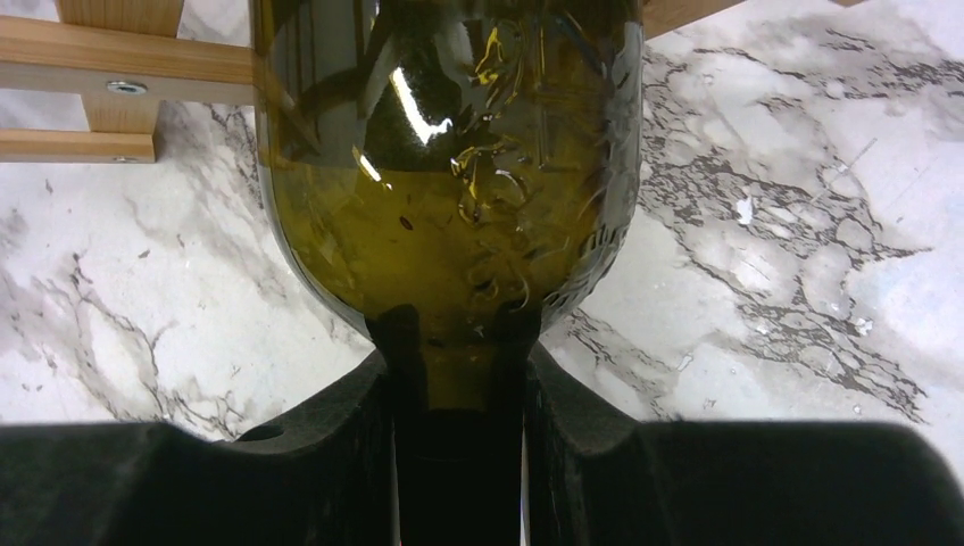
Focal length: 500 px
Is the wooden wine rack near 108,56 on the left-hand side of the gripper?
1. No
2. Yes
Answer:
2
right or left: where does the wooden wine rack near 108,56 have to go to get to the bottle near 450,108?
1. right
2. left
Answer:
1
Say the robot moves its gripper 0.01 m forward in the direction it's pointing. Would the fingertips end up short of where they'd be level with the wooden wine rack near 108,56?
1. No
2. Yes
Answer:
2
